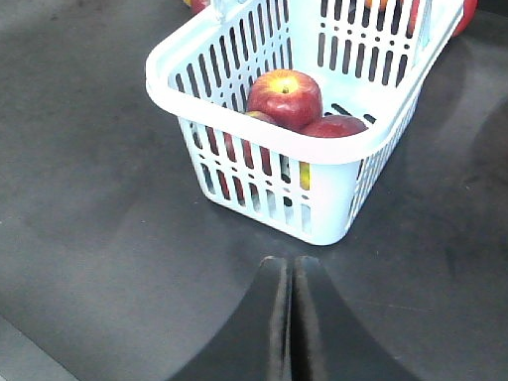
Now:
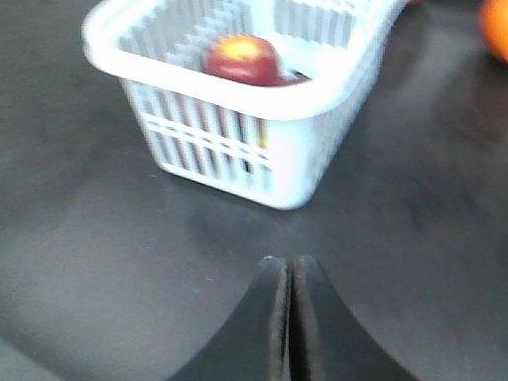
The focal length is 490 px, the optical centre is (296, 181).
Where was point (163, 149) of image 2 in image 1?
[207, 179]
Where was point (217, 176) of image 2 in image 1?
[258, 209]
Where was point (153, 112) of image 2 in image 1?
[201, 146]
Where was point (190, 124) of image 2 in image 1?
[234, 160]
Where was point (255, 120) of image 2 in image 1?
[298, 163]
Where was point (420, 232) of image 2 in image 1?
[453, 277]
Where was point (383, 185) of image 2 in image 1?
[418, 226]
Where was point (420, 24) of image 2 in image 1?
[460, 62]
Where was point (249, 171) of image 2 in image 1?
[289, 207]
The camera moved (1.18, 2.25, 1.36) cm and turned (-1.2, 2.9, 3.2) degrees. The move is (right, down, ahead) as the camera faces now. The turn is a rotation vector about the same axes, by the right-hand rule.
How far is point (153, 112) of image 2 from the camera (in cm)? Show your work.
Match in image 1: (201, 146)
Lens distortion: small
Without the rotation = (201, 146) rotated by (1.2, -2.9, -3.2) degrees = (173, 141)
Disparity in y = 141 - 112 = 29 px
Pixels from centre = 141 - 181 = -40 px
Depth = (focal length * move down - pixels from centre * move ahead) / disparity = (490 * 2.25 - (-40) * 1.36) / 29 = (1102.5 - (-54.4)) / 29 = 1156.9 / 29 = 39.9 cm
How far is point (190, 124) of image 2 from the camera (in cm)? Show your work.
Match in image 1: (234, 160)
Lens distortion: small
Without the rotation = (234, 160) rotated by (1.2, -2.9, -3.2) degrees = (207, 154)
Disparity in y = 154 - 124 = 30 px
Pixels from centre = 154 - 181 = -27 px
Depth = (focal length * move down - pixels from centre * move ahead) / disparity = (490 * 2.25 - (-27) * 1.36) / 30 = (1102.5 - (-36.72)) / 30 = 1139.22 / 30 = 38.0 cm
